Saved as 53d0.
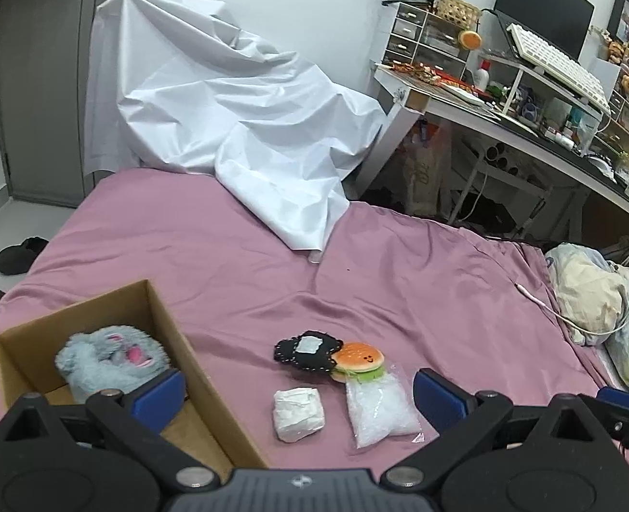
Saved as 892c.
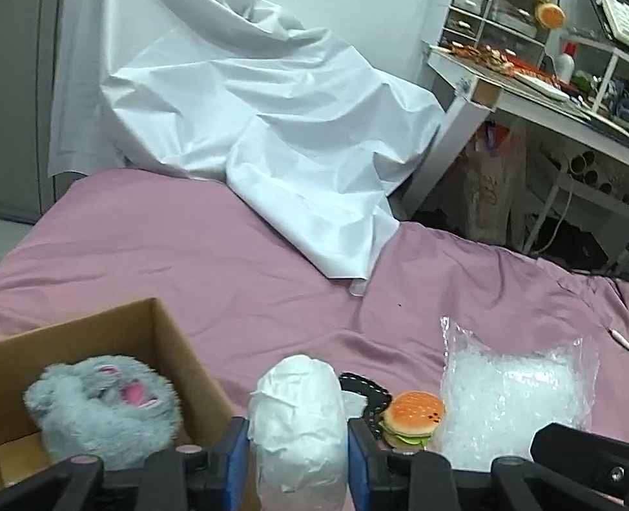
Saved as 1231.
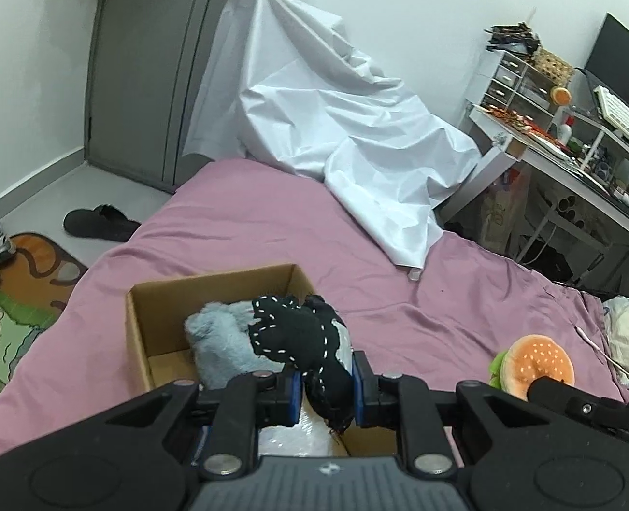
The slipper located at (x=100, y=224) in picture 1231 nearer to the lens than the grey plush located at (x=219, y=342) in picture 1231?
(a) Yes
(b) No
(b) No
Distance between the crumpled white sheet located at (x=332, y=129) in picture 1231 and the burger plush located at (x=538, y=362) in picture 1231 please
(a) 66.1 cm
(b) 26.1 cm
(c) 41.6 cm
(a) 66.1 cm
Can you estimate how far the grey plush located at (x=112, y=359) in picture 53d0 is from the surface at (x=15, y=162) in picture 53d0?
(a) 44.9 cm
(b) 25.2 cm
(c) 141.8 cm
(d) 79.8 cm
(c) 141.8 cm
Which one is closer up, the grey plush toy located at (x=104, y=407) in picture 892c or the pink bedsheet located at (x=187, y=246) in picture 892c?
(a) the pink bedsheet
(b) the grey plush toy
(b) the grey plush toy
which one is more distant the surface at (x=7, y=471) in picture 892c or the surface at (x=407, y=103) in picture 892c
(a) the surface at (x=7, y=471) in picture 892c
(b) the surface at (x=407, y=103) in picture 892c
(b) the surface at (x=407, y=103) in picture 892c
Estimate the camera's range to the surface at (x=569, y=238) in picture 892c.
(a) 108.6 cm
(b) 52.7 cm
(a) 108.6 cm
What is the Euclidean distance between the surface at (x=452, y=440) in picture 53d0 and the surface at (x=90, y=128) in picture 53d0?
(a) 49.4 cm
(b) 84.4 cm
(b) 84.4 cm
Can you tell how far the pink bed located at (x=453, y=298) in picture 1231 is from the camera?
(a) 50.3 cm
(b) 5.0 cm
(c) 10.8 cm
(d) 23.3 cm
(a) 50.3 cm
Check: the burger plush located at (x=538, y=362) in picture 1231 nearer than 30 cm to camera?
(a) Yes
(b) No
(a) Yes
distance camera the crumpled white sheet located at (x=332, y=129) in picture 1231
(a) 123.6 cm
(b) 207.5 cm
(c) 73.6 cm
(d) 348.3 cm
(c) 73.6 cm
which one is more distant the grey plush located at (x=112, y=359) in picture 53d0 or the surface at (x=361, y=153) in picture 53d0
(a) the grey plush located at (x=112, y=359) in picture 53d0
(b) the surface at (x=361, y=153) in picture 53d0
(b) the surface at (x=361, y=153) in picture 53d0
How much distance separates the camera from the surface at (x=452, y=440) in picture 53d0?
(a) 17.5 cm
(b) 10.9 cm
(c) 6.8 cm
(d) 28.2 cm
(c) 6.8 cm
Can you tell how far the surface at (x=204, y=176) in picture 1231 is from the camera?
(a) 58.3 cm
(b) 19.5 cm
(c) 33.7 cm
(a) 58.3 cm
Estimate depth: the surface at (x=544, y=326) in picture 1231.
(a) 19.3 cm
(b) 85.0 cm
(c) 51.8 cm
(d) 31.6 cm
(c) 51.8 cm
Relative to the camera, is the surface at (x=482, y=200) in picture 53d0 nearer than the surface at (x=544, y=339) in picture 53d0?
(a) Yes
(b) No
(b) No
